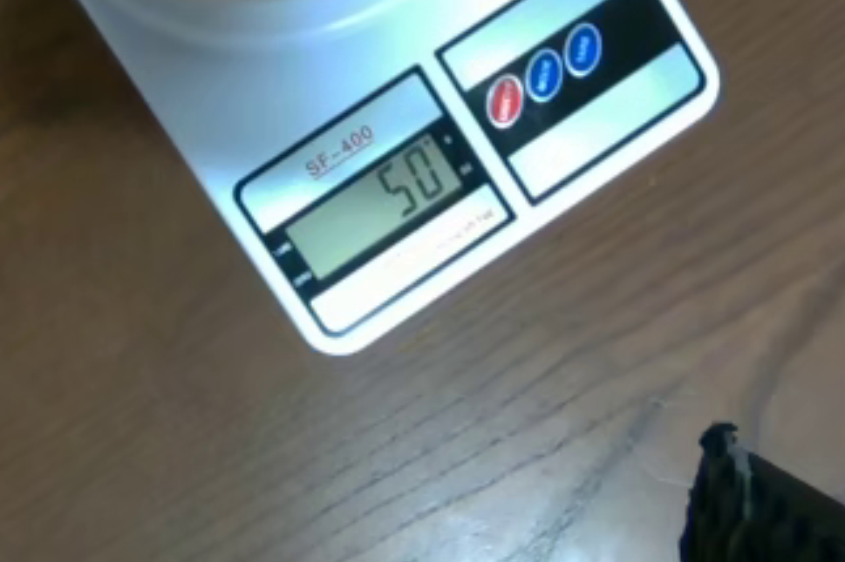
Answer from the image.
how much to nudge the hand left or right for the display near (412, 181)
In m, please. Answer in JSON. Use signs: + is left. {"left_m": -0.029}
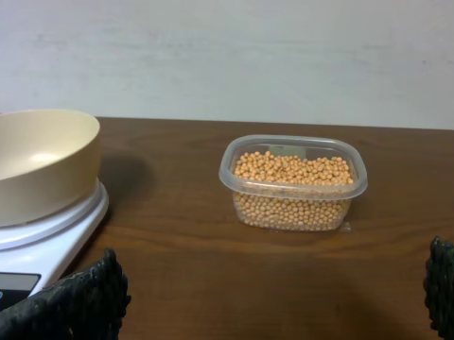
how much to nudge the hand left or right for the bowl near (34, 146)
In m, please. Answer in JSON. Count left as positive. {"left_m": 0.288}
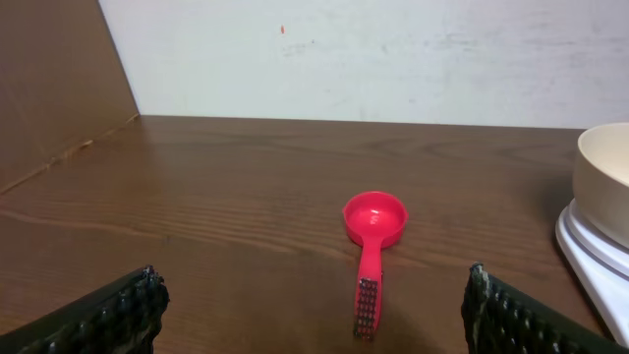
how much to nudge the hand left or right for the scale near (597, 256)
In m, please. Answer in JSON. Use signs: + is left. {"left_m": -0.241}
